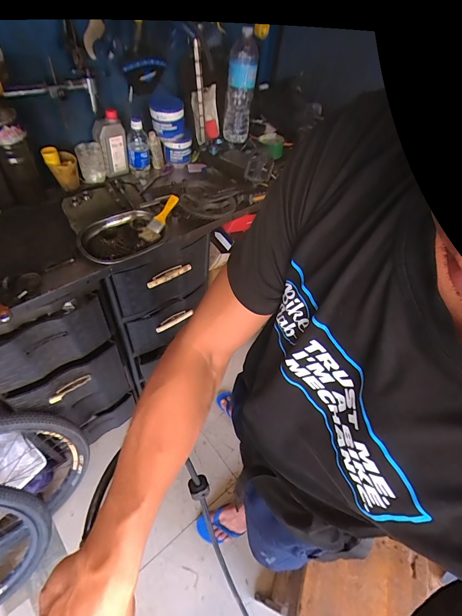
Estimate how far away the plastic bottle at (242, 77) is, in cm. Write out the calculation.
Endpoints: (248, 24), (234, 145)
Physical size ≈ 39.8 cm
Apparent size = √((248 − 234)² + (145 − 24)²) = 122 px
Focal length ≈ 320 px
Depth = focal length × physical size / apparent size = 320 × 39.8 / 122 = 104.4 cm
